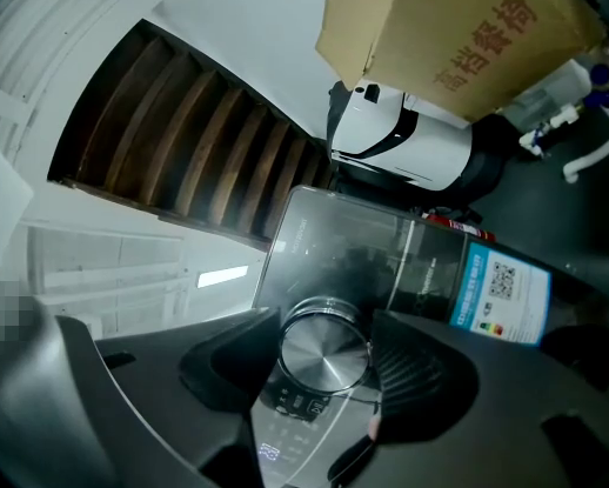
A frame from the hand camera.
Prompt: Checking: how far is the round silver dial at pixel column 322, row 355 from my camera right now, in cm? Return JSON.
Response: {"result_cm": 9.3}

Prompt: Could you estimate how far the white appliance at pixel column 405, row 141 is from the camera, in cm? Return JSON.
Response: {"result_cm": 73.5}

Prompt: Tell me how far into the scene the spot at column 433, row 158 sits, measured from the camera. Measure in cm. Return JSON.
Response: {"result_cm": 72.5}

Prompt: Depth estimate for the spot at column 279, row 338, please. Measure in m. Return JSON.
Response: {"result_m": 0.099}

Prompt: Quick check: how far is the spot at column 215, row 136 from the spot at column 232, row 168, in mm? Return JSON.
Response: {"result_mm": 286}

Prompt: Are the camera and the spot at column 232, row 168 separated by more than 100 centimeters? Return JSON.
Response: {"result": true}

